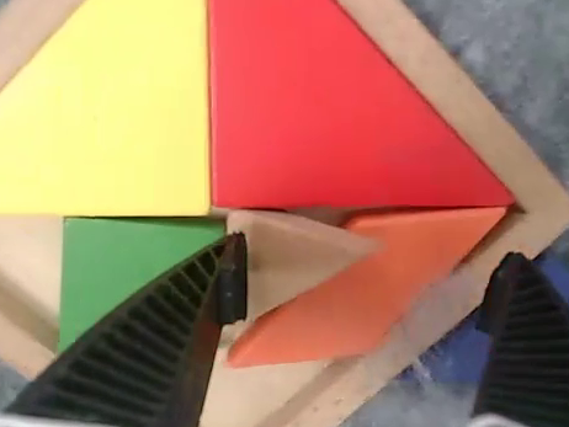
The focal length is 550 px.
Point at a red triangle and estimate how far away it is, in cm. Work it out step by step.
Position in the image: (319, 124)
Opposite edges: (212, 171), (364, 33)
Apparent span = sqrt((364 - 212)^2 + (171 - 33)^2) = 205 px
Physical span ≈ 4.4 cm
Depth = focal length * physical span / apparent span = 550 * 4.4 / 205 = 11.8 cm
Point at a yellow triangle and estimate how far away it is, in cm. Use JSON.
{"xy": [95, 131], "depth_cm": 11.8}
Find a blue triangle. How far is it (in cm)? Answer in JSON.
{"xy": [457, 358], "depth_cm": 13.9}
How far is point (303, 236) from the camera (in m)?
0.13
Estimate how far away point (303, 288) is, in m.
0.13
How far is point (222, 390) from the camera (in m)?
0.14
